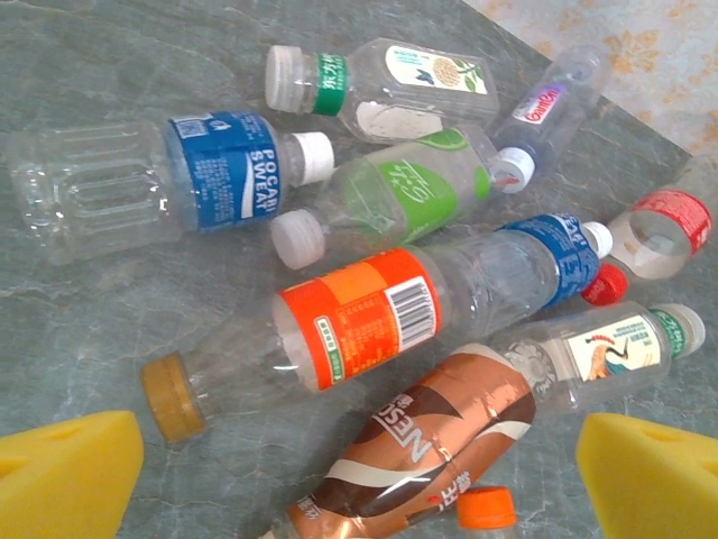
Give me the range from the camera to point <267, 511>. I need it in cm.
Estimated at 22.7 centimetres.

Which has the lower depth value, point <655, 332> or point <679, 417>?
It's point <655, 332>.

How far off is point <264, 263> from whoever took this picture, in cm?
Point <264, 263> sits about 27.4 centimetres away.

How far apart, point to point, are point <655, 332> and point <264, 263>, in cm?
~25.9 centimetres

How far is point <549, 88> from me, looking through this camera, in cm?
Looks like 35.7 centimetres.

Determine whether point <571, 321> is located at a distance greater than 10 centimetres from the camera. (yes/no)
Yes

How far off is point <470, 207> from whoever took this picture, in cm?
Roughly 28.9 centimetres.

